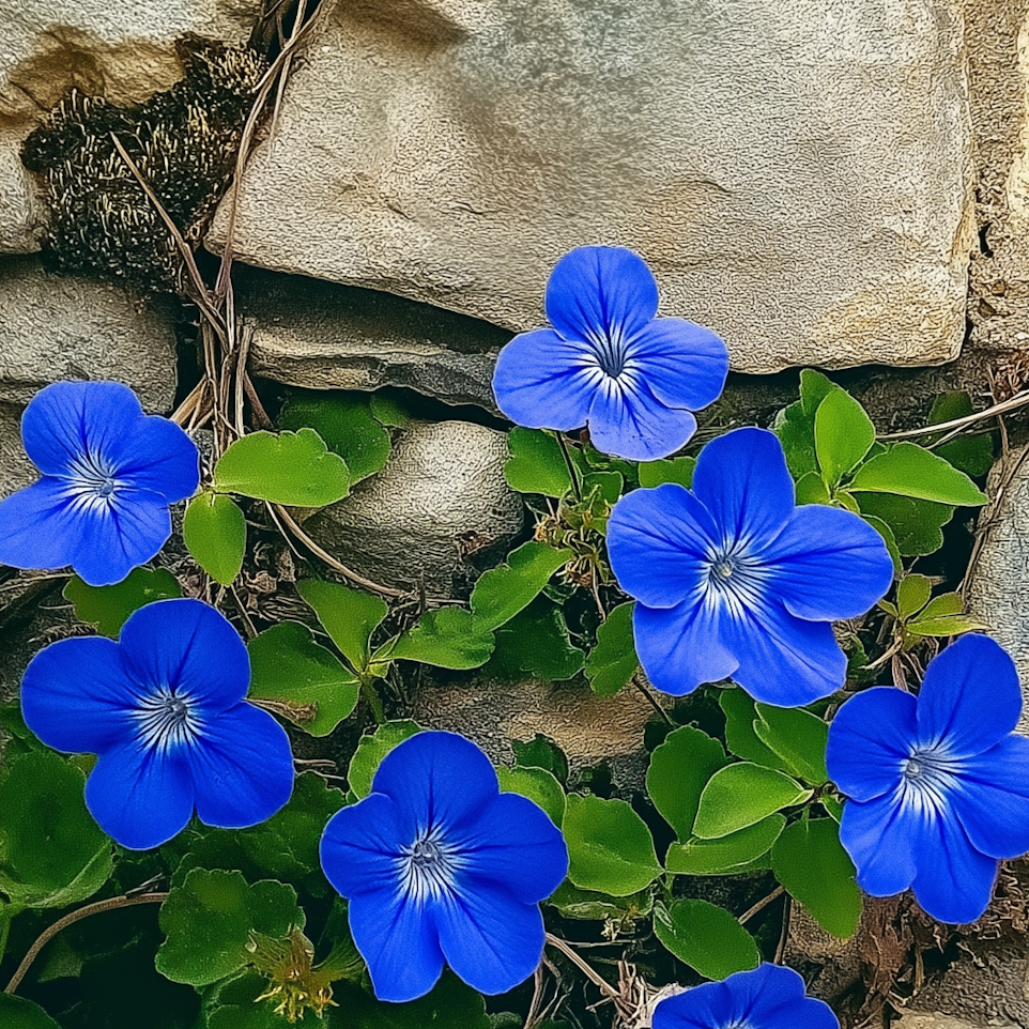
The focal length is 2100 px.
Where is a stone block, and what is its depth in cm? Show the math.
Position in the image: (632, 112)
Edge pixels: (301, 73), (964, 158)
Apparent span = sqrt((964 - 301)^2 + (158 - 73)^2) = 668 px
True span ≈ 15.5 cm
Depth = focal length * true span / apparent span = 2100 * 15.5 / 668 = 48.7 cm
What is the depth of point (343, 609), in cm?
48.5
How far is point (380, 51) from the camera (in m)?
0.489
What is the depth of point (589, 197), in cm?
48.6
